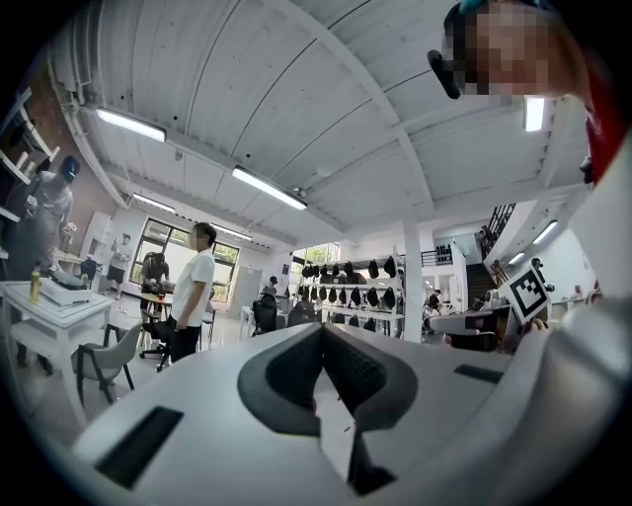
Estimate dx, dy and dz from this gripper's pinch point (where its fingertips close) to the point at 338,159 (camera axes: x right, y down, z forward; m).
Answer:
(0.239, -1.251, 1.661)

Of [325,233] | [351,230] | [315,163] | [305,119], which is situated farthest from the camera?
[325,233]

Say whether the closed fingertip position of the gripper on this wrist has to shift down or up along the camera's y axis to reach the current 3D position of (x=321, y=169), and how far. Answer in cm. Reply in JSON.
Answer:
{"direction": "up", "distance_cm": 100.9}

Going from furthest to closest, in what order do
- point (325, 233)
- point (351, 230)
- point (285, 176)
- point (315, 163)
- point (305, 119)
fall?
point (325, 233), point (351, 230), point (285, 176), point (315, 163), point (305, 119)

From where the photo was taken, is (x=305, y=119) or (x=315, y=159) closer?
(x=305, y=119)

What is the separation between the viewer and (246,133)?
1435mm

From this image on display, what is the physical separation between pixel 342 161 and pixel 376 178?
586 millimetres

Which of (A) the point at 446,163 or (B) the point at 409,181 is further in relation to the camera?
(B) the point at 409,181

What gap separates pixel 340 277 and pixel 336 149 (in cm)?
204.5

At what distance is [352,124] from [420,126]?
2.432 feet

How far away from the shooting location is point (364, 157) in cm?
167.6

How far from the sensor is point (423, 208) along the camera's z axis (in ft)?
7.483

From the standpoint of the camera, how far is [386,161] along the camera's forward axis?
1.669m

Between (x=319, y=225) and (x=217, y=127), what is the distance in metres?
2.775

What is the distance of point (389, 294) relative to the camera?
5.876 ft

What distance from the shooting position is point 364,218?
310.3 cm

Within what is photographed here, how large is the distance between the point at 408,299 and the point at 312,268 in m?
1.847

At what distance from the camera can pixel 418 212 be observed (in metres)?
2.339

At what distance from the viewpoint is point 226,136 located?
144.7 cm

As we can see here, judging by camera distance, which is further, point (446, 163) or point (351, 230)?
point (351, 230)

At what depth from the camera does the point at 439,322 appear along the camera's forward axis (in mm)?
184

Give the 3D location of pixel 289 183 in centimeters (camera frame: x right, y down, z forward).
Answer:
(-48.6, -110.5, 229.4)

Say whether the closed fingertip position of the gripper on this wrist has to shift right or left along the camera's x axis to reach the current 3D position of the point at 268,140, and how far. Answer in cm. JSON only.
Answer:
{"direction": "left", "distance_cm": 64.6}

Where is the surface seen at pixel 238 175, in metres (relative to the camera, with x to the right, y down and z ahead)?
(-1.044, -0.969, 1.659)

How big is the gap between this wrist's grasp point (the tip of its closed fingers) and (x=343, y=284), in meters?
2.584

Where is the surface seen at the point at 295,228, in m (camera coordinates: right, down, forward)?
(-0.645, -0.592, 3.989)

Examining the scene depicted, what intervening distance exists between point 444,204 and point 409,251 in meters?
1.044
